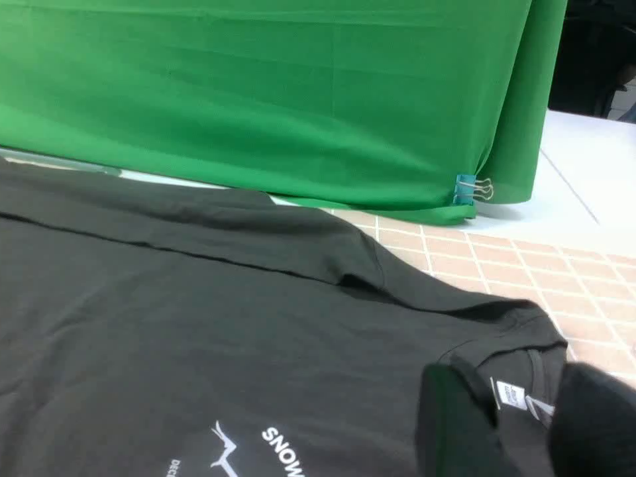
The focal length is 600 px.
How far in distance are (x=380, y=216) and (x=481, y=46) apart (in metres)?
0.194

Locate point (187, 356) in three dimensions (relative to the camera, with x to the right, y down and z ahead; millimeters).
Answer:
(-85, 77, 388)

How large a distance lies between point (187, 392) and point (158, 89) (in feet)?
1.282

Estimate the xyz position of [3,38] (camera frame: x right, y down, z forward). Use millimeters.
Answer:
(-332, -211, 627)

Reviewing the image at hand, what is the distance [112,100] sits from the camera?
649 millimetres

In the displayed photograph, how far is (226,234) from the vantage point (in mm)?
546

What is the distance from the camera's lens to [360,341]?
1.405 ft

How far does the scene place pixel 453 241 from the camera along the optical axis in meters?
0.612

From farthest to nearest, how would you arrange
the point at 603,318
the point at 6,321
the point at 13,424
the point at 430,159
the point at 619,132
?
the point at 619,132 > the point at 430,159 > the point at 603,318 > the point at 6,321 > the point at 13,424

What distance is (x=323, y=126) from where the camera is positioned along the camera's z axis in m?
0.649

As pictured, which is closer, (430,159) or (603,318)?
(603,318)

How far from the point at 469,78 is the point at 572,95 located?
57.14 inches

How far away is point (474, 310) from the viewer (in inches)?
18.76

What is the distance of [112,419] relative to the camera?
33.1cm

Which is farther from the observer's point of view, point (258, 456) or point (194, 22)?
point (194, 22)

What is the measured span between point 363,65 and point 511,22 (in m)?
0.145

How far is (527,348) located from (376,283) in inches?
4.79

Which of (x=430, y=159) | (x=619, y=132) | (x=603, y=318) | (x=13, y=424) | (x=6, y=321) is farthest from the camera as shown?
(x=619, y=132)

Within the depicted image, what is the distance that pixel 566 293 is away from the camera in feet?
1.784

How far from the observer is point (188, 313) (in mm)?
431

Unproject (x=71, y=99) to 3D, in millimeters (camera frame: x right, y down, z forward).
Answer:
(-269, -153, 650)

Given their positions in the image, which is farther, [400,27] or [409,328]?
[400,27]

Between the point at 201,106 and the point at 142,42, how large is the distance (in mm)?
87
